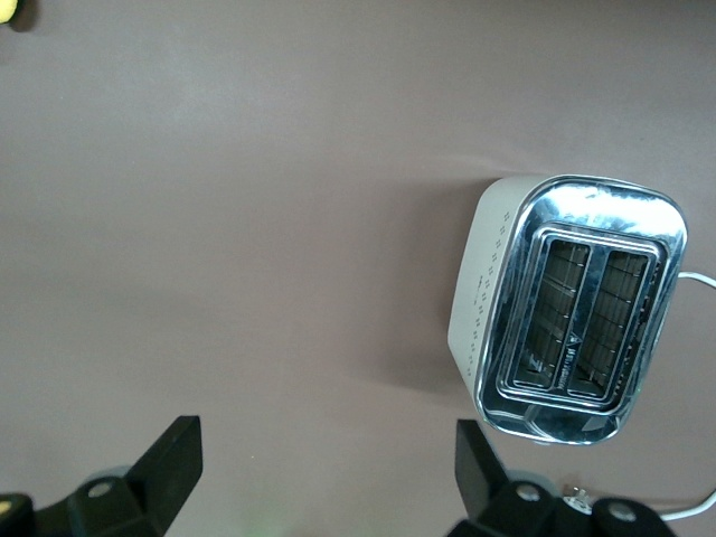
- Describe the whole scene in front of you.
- A white two-slot toaster with a shiny metal top sits on the right side of a mostly empty greyish surface, and parts of a white cord show at the right edge. Your two black gripper fingers reach in from the bottom, and a small part of something yellow is visible in the top left corner.
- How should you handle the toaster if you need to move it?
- Make sure it is unplugged and cool, then grip it firmly by its body without snagging the cord.
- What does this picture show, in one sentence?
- It shows a white toaster with a shiny chrome top on a plain greyish surface, with two black gripper fingers at the bottom edge.
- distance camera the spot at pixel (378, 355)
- 0.586 m.
